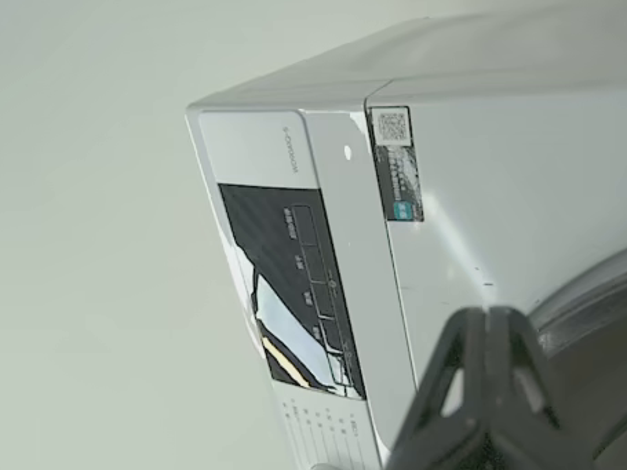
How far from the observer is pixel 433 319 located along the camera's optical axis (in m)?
0.41

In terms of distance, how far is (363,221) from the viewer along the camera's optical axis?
413 mm

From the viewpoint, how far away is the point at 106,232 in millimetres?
1231

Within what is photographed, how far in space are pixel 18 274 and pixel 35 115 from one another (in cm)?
31.9

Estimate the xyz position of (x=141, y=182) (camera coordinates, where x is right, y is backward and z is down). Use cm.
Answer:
(-26.2, -116.2, -7.8)

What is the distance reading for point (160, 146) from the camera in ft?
3.68

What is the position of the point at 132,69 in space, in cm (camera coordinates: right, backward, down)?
(-25.2, -108.3, -23.5)

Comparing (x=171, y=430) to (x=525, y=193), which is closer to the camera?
(x=525, y=193)

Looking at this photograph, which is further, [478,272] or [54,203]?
[54,203]

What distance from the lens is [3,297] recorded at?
4.569ft

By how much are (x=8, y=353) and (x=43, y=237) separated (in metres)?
0.31

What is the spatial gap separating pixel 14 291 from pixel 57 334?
10.4cm

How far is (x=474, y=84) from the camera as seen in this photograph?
0.38 metres

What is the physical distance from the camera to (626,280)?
31.7 cm

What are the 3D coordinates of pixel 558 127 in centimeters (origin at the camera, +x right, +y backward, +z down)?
(12.3, -33.7, -5.6)

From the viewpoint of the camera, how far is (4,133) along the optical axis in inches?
48.19

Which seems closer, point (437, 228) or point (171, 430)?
point (437, 228)

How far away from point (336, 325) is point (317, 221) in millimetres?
74

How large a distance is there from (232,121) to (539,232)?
0.631ft

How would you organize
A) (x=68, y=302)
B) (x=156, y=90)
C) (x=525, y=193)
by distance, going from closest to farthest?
(x=525, y=193) → (x=156, y=90) → (x=68, y=302)

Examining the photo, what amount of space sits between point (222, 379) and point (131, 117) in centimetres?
47.3

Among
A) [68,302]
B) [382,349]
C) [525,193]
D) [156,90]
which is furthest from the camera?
[68,302]

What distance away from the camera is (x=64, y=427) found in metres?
1.50
